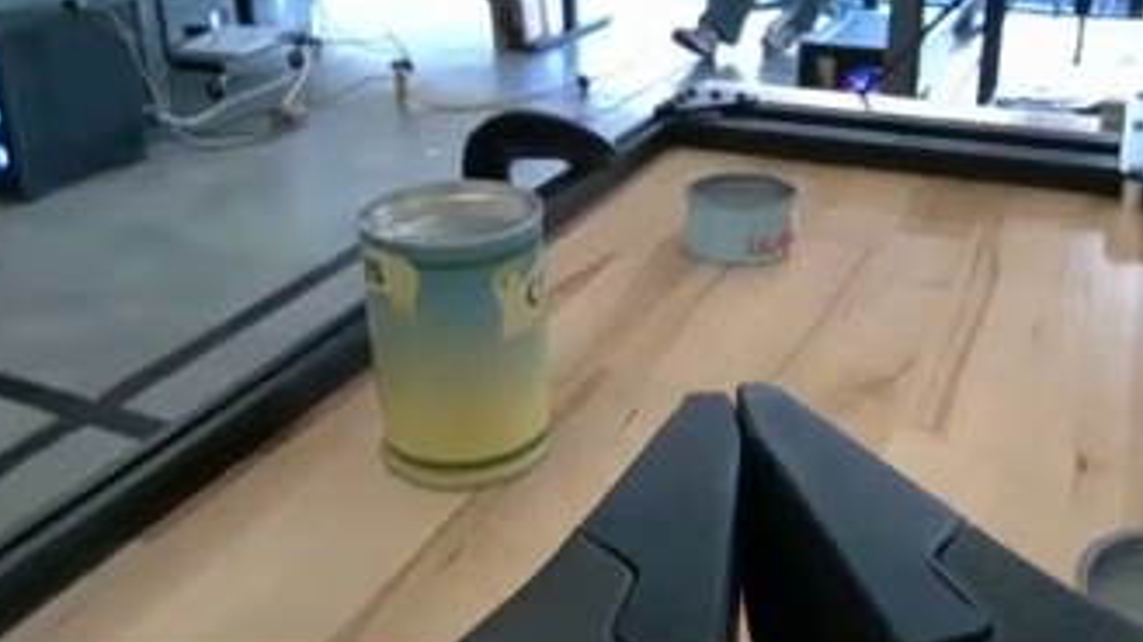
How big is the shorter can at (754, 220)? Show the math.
Physical size ≈ 5.9 cm
Endpoints: (686, 220), (793, 220)
Size in pixels = 793 - 686 = 107 px
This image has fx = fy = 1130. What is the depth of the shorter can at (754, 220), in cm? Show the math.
Distance = focal length × physical size / size in pixels = 1130 × 5.9 / 107 = 62.3 cm
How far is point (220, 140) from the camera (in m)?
3.736
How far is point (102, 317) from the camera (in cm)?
250.3
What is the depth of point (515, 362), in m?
0.414
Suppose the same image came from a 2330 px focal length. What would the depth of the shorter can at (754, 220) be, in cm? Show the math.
Distance = focal length × physical size / size in pixels = 2330 × 5.9 / 107 = 128.5 cm
